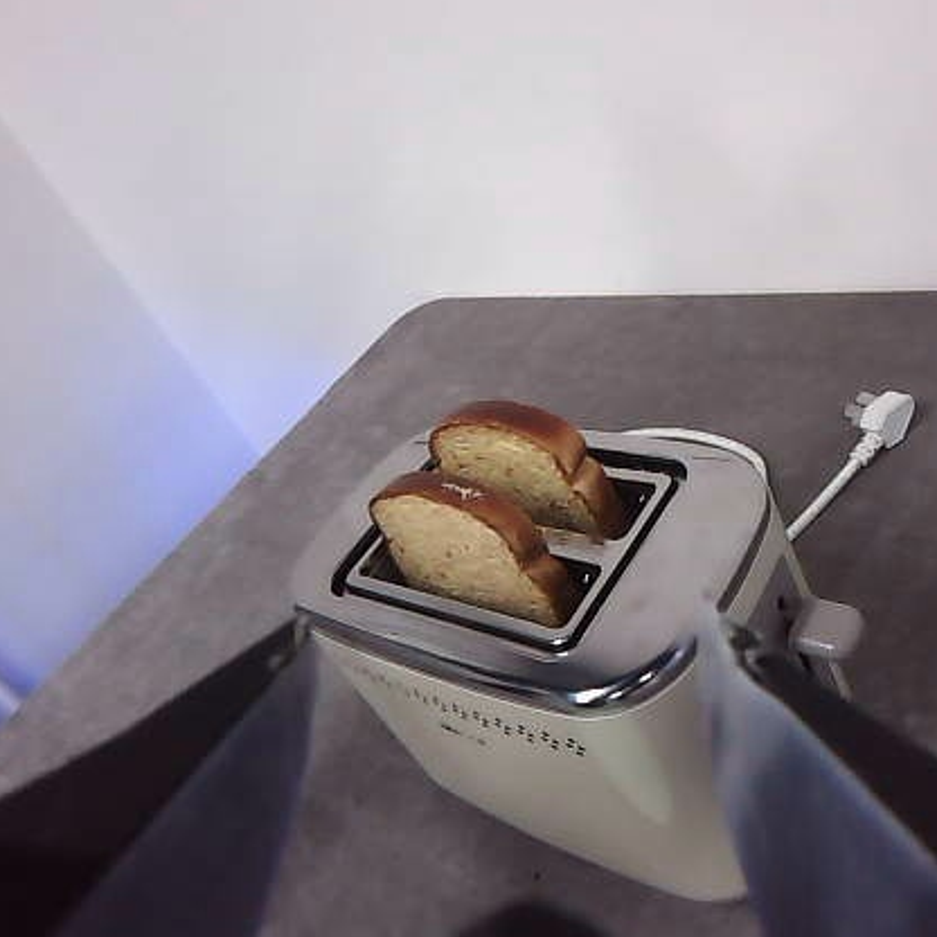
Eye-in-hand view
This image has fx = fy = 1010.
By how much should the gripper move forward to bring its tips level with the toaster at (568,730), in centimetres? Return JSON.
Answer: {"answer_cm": 23.4}
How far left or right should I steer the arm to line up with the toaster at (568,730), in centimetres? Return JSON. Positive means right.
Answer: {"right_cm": 2.3}
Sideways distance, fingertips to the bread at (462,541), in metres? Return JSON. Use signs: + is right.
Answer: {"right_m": -0.022}
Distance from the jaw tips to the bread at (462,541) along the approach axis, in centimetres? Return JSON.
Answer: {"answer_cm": 29.8}
